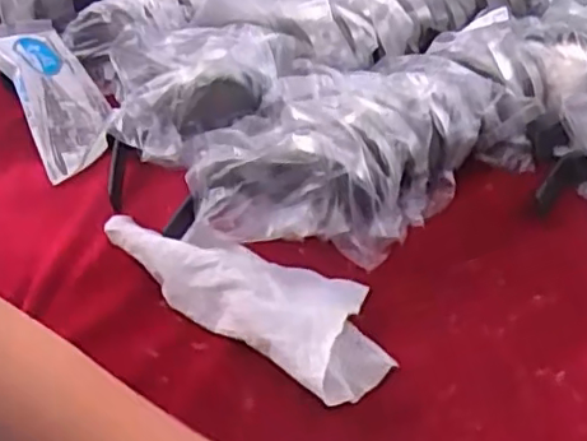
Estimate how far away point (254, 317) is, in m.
0.42
